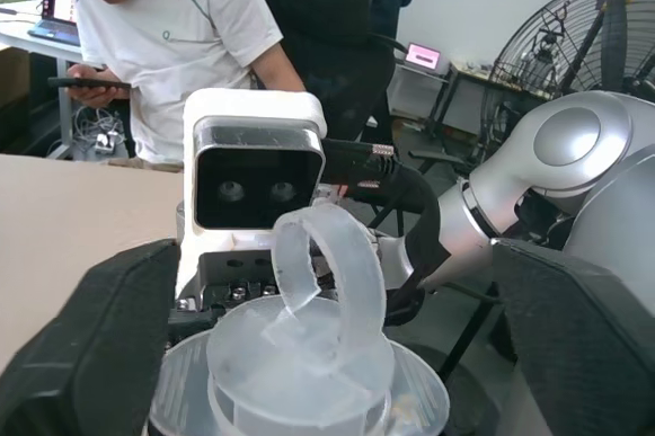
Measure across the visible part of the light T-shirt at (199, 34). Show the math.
Real size ≈ 37.4 cm
Edges: (117, 76), (265, 2)
Size in the image = √((265 − 117)² + (76 − 2)²) = 165 px
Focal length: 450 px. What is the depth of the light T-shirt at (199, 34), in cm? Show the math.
Depth = focal length × real size / size in the image = 450 × 37.4 / 165 = 102.0 cm
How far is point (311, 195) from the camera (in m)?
0.16
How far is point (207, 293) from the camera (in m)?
0.17
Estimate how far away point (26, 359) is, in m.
0.06
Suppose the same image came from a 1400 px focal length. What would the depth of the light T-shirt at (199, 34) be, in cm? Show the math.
Depth = focal length × real size / size in the image = 1400 × 37.4 / 165 = 317.3 cm
